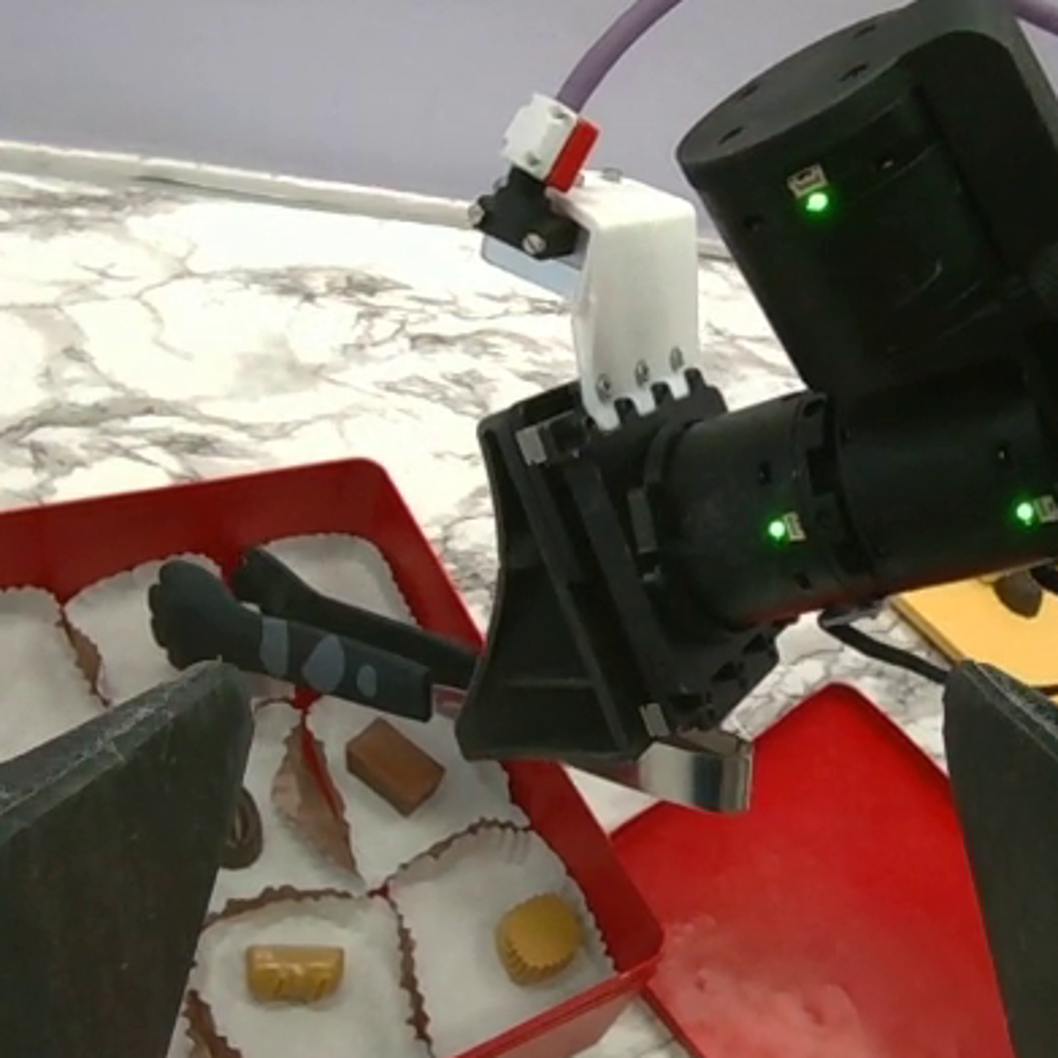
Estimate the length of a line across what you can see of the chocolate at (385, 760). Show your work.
Physical size ≈ 3.6 cm
Opposite edges: (358, 737), (429, 796)
Size in the image = √((429 - 358)² + (796 - 737)²) = 92 px
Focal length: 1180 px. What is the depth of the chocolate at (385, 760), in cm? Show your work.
Depth = focal length × physical size / size in the image = 1180 × 3.6 / 92 = 46.2 cm
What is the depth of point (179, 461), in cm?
54.9
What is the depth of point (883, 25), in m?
0.238
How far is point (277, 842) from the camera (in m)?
0.424
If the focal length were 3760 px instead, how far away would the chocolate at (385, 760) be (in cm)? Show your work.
Depth = focal length × physical size / size in the image = 3760 × 3.6 / 92 = 147.1 cm
